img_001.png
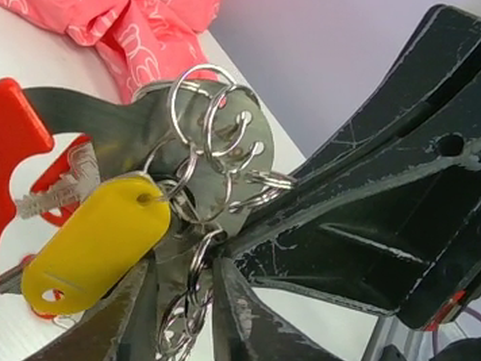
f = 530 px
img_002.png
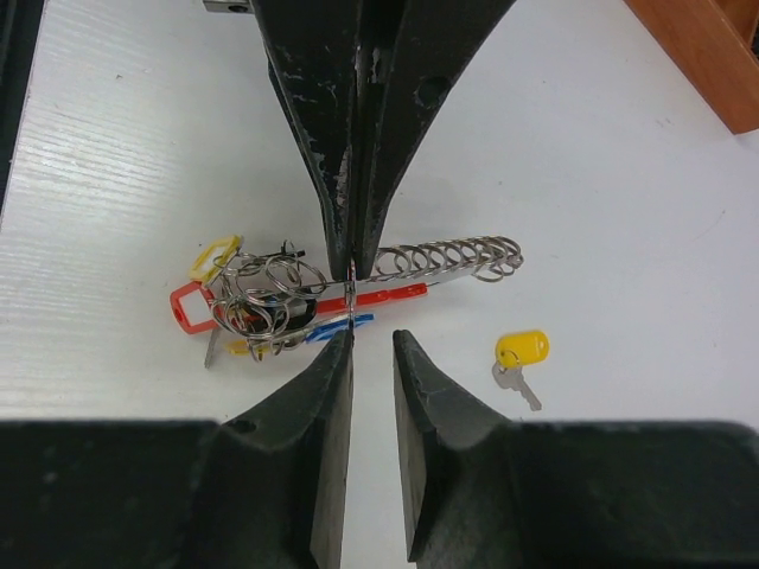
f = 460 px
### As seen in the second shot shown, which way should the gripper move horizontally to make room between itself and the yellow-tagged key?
Left

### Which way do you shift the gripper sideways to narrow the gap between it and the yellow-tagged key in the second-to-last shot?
Left

